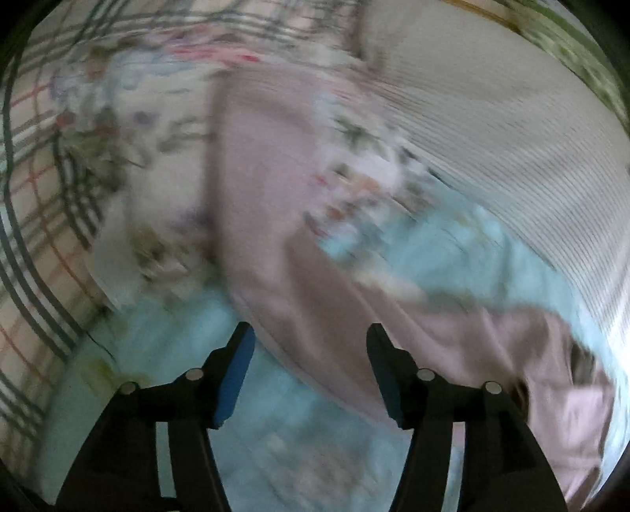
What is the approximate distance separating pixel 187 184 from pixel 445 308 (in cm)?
27.9

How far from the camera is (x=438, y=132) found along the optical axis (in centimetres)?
34.2

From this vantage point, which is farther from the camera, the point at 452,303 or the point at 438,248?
the point at 438,248

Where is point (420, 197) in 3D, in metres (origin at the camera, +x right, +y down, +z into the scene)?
(0.157, -0.097, 0.313)

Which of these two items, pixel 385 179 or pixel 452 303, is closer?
pixel 452 303

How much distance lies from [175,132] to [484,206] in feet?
1.549

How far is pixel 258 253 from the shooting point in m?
0.192

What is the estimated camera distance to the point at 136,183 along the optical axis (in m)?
0.190

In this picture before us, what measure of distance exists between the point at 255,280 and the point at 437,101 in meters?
0.420

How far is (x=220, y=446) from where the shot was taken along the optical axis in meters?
0.097

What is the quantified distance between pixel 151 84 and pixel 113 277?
0.207m

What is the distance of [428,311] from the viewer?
19.9cm

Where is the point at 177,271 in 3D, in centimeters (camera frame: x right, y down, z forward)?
(-9.9, 0.5, 16.3)

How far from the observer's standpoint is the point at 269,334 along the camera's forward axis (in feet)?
0.503

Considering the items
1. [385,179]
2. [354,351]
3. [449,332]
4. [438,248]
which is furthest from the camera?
[385,179]

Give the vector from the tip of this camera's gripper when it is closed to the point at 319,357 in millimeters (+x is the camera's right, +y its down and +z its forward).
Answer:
(6, 25, 18)

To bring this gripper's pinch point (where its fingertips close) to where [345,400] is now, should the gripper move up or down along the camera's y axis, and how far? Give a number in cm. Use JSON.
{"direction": "down", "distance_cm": 5.0}

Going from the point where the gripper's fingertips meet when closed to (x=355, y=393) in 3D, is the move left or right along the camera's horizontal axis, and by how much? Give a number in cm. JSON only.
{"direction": "right", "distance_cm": 2.9}

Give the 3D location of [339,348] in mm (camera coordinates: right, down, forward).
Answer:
(19, 56, 155)

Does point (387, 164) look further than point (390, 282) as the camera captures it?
Yes

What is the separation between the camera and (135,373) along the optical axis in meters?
0.106

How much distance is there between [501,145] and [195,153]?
0.447m

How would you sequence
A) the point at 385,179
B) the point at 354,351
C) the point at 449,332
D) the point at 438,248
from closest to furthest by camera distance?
the point at 354,351 < the point at 449,332 < the point at 438,248 < the point at 385,179

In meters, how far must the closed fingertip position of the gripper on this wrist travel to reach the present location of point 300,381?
0.038

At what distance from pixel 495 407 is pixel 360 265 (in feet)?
0.571

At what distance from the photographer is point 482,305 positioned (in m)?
0.219

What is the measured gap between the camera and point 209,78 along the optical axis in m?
0.181
